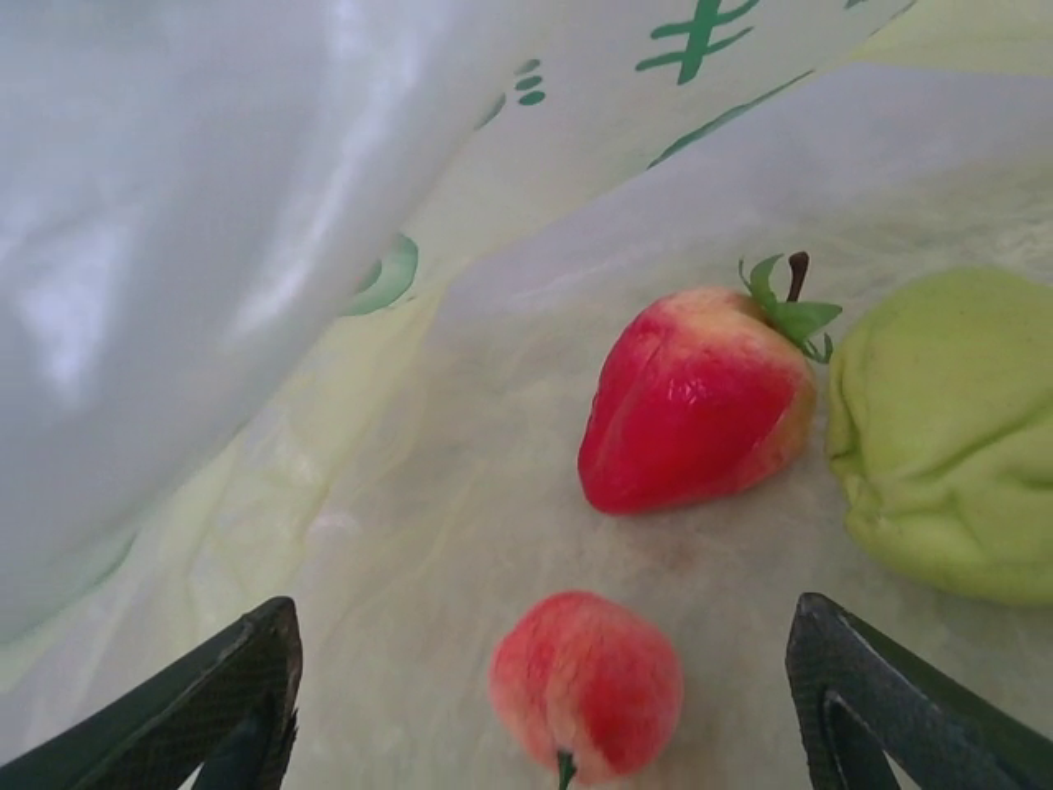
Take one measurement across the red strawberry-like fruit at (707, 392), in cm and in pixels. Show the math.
Physical span ≈ 5.7 cm
Edges: (672, 295), (743, 489)
Span in pixels = sqrt((743 - 672)^2 + (489 - 295)^2) = 207 px
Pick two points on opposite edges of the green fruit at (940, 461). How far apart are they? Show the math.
Physical span ≈ 6.6 cm
Edges: (940, 272), (940, 588)
Span in pixels = 588 - 272 = 316 px
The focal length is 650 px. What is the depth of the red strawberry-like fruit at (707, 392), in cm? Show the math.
Depth = focal length * physical span / span in pixels = 650 * 5.7 / 207 = 17.9 cm
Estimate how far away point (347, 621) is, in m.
0.218
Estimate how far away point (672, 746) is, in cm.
15.1
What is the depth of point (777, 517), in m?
0.179
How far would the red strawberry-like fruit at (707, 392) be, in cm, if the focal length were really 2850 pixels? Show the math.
Depth = focal length * physical span / span in pixels = 2850 * 5.7 / 207 = 78.5 cm
